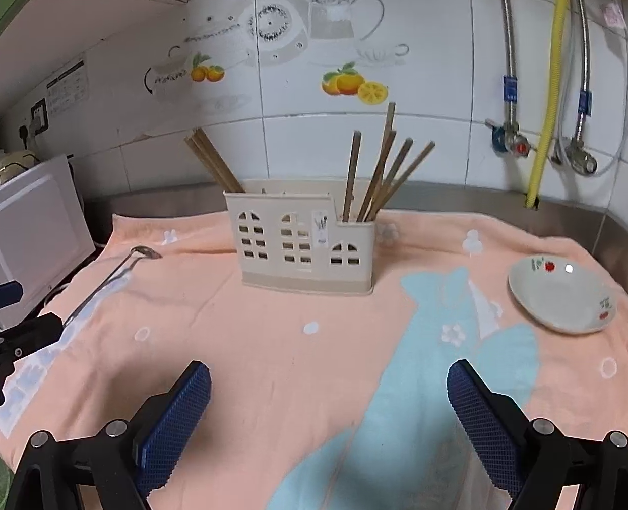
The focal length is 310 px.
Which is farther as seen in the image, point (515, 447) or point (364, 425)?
point (364, 425)

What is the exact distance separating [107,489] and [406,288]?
0.426 metres

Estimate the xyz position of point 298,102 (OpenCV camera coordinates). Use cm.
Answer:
(-2.6, -24.3, 45.1)

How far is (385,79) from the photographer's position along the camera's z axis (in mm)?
407

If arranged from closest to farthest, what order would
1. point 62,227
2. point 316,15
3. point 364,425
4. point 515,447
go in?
point 515,447, point 364,425, point 316,15, point 62,227

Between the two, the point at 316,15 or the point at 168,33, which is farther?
the point at 168,33

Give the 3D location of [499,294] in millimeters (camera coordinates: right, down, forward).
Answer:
(273, 54, 397)

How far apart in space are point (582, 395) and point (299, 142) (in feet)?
1.756

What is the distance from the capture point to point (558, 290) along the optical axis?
0.370m

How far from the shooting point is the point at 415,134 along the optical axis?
442 millimetres

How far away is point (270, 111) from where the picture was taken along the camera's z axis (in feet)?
1.529

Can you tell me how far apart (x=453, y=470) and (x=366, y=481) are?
76mm

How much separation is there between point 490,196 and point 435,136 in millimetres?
131

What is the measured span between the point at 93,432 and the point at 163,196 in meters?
0.444

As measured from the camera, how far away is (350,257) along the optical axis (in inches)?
15.58

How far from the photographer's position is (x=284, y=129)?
1.573 feet

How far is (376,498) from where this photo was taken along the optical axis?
187 millimetres

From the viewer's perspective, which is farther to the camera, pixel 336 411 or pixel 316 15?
pixel 316 15

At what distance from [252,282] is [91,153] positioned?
0.520 metres

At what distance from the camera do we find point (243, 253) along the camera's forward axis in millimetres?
434

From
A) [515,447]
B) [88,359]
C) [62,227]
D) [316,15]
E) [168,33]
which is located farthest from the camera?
[62,227]

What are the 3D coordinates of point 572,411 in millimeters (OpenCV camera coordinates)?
(270, 158, 208)

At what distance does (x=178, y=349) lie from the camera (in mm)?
346
